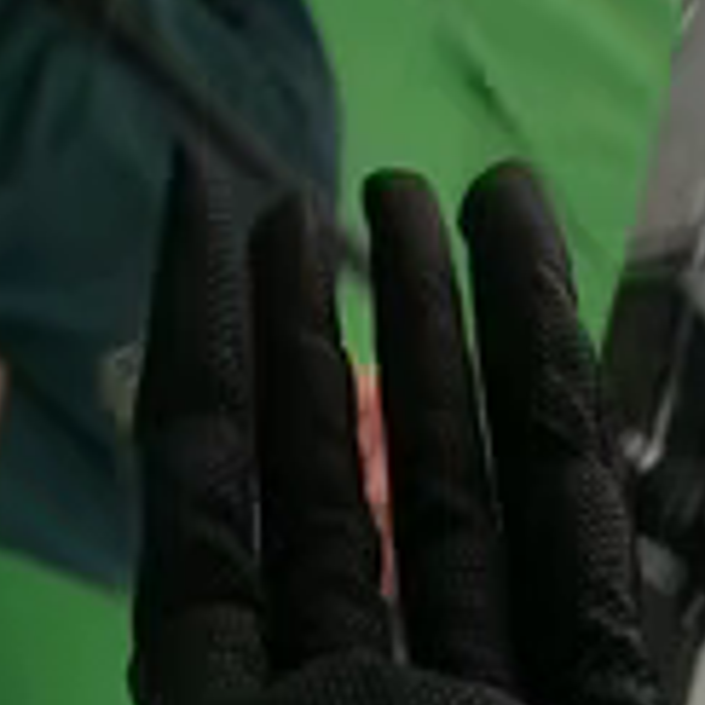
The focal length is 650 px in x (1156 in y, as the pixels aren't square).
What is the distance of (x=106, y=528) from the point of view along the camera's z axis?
30.20 inches

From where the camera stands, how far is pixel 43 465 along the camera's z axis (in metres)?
0.748

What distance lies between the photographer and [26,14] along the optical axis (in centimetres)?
71.5

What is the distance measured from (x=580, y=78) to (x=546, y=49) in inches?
3.60

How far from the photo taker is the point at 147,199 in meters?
0.753

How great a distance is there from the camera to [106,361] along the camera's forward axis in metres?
0.746

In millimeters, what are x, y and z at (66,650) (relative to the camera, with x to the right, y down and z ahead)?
(-558, 329, 1316)

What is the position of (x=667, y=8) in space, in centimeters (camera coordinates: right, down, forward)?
(74.4, -45.7, 149.0)

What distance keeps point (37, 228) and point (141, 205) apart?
0.346 feet

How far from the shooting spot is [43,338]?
0.731 metres

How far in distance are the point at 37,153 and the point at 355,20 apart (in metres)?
0.732

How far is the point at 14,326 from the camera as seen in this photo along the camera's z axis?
725 millimetres

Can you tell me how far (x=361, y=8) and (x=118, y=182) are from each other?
696 mm

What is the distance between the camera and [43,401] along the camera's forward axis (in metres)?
0.746

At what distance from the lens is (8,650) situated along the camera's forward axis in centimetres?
129.1

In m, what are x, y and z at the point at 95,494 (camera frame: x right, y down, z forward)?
(-0.291, 0.091, 0.763)

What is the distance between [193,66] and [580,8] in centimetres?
98.4
